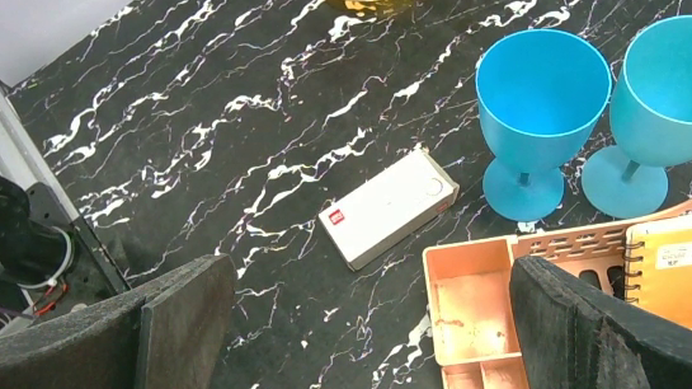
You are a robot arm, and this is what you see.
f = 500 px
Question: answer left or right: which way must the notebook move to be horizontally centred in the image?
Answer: Left.

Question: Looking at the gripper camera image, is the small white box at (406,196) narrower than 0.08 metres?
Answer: Yes.

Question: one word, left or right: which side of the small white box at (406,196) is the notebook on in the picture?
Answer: Right.

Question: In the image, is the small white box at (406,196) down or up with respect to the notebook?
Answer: Up.

